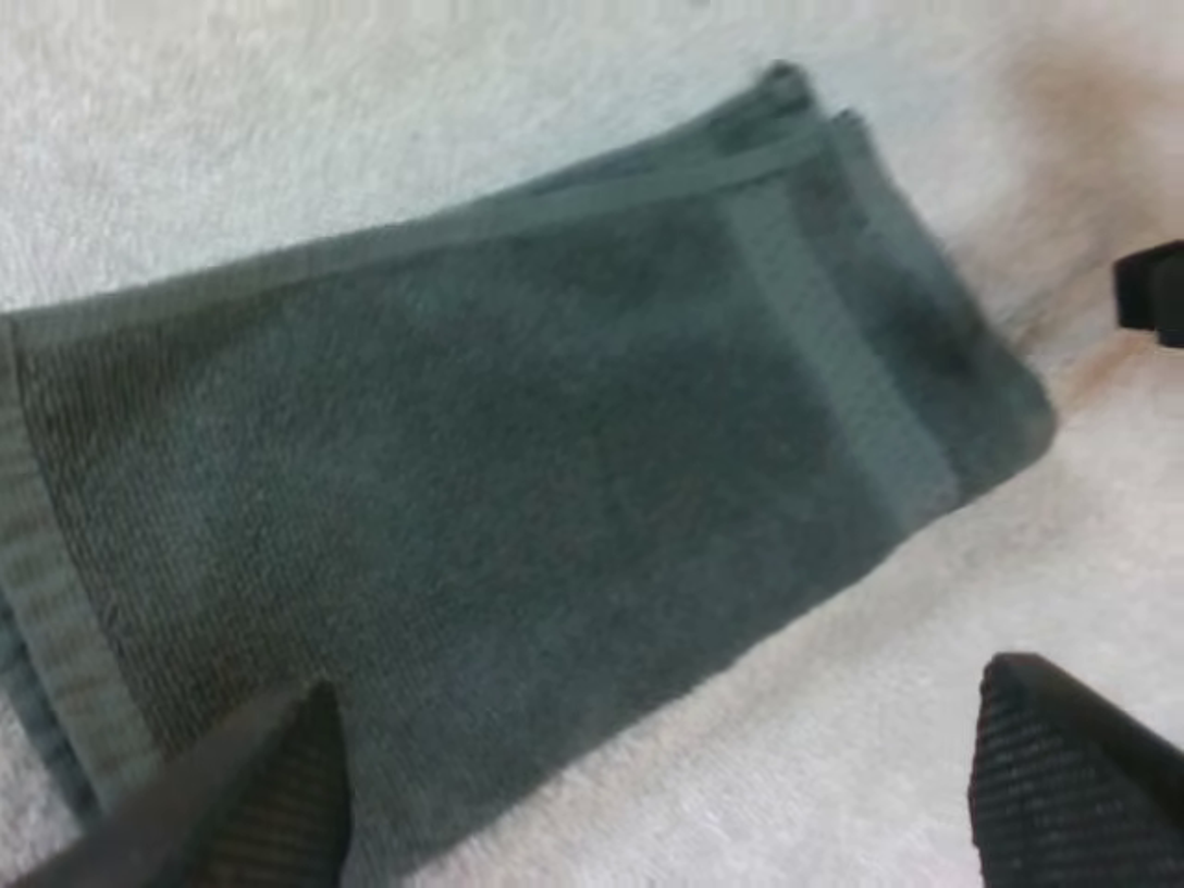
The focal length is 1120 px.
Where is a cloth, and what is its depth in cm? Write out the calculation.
Pixel: (494, 467)
Endpoints: (424, 223), (593, 744)
Size in the image = sqrt((593 - 424)**2 + (744 - 223)**2) = 548 px
Physical size ~ 14.3 cm
Depth = focal length * physical size / size in the image = 1120 * 14.3 / 548 = 29.2 cm
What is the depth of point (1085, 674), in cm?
38.4
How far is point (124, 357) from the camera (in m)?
0.255
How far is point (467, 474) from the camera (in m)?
0.289
